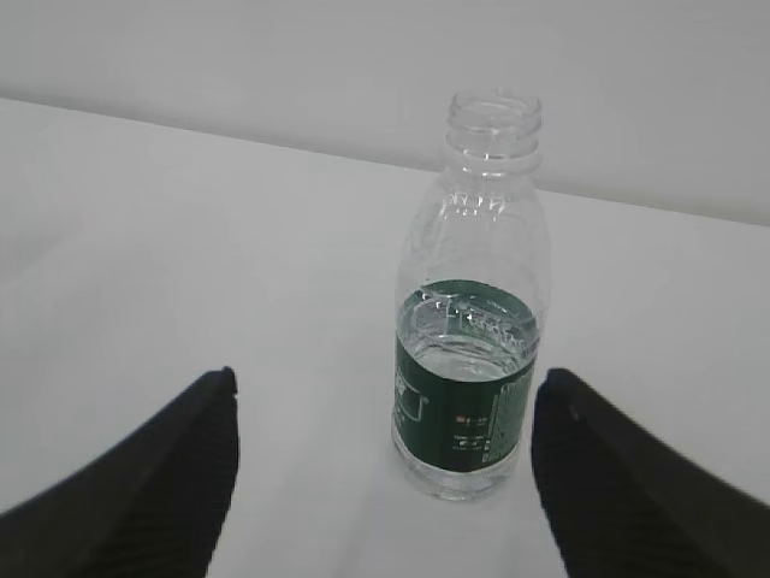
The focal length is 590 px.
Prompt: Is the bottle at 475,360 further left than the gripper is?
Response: no

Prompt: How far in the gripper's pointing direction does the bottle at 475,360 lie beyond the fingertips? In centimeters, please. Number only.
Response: 8.1

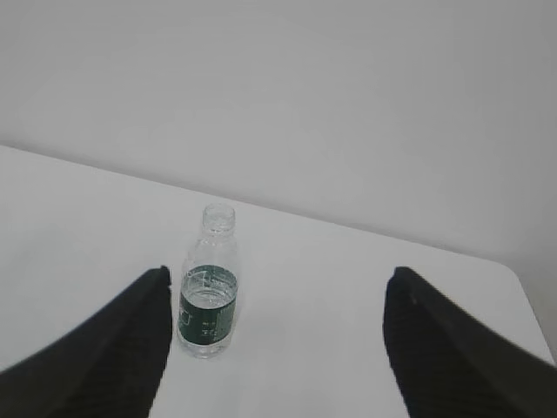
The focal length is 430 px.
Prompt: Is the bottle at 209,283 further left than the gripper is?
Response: yes

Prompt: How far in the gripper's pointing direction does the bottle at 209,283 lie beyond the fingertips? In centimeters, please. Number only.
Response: 23.7

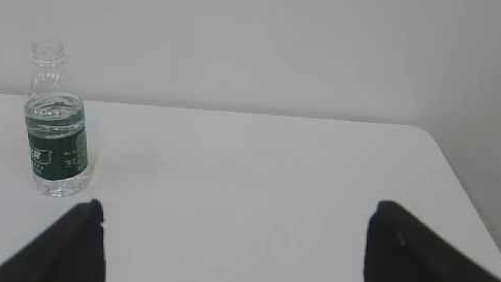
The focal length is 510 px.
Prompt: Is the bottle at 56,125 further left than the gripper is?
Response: yes

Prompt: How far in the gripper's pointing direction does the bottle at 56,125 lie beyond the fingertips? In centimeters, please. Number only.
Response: 37.7

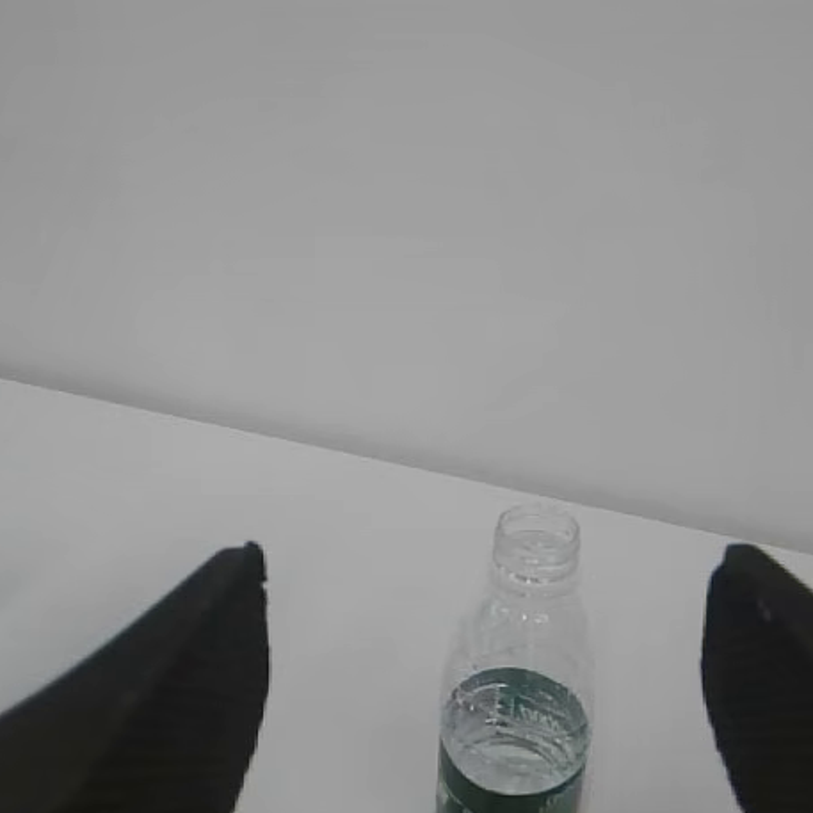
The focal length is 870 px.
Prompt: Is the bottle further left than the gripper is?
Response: no

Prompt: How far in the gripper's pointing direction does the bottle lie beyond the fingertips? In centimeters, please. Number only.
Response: 13.5

